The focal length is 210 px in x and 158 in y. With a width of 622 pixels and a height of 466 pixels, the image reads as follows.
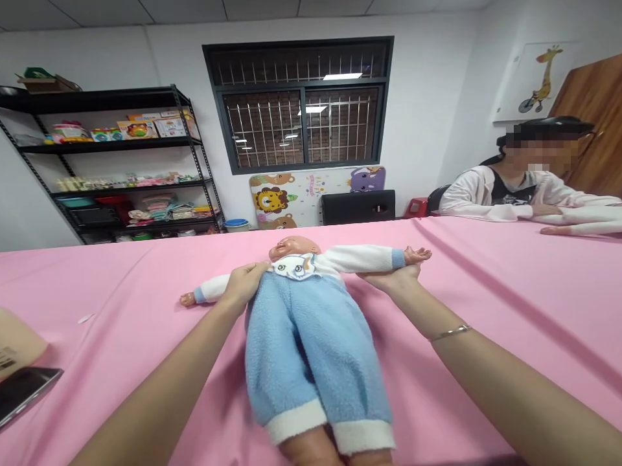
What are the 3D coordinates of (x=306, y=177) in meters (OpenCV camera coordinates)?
(-0.059, -0.819, 2.287)

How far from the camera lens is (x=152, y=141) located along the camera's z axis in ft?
5.479

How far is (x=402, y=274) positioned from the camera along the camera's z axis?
0.359 metres

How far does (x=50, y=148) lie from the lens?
5.368 feet

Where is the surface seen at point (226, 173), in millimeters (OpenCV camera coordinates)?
(-907, -841, 2096)

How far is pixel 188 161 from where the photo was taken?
202.0cm

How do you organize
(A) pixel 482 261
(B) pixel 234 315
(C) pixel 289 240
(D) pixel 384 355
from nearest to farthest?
1. (B) pixel 234 315
2. (D) pixel 384 355
3. (C) pixel 289 240
4. (A) pixel 482 261

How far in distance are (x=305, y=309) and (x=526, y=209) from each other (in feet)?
3.696

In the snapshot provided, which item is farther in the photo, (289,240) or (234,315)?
(289,240)

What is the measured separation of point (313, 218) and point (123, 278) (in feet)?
6.748

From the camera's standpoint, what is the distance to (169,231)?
2202 mm

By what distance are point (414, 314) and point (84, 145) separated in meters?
2.928

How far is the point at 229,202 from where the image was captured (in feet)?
7.415

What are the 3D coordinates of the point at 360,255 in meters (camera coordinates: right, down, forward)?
(0.088, 0.056, 0.396)

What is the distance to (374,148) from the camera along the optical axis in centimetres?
245.4

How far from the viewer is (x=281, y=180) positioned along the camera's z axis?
2.190m

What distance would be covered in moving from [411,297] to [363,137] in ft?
9.605

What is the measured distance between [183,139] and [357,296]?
6.569 feet

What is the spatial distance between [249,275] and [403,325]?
0.908ft

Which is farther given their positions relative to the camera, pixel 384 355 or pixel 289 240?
pixel 289 240

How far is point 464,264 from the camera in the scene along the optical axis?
579 millimetres

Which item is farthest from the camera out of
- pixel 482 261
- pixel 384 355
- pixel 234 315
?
pixel 482 261
